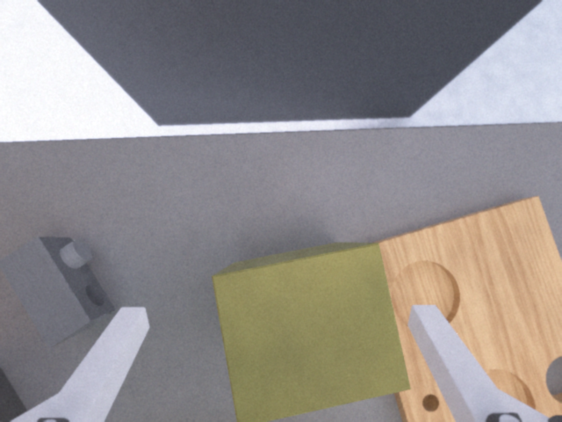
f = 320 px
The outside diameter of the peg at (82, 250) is 0.016 m.
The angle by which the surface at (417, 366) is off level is 0°.
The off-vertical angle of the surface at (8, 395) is 0°.
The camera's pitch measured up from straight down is 6°.
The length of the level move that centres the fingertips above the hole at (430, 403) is 0.131 m.
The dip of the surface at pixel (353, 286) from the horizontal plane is 0°.
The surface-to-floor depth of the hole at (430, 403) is 0.013 m.
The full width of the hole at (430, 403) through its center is 0.011 m.
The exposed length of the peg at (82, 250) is 0.009 m.
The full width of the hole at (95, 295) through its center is 0.016 m.
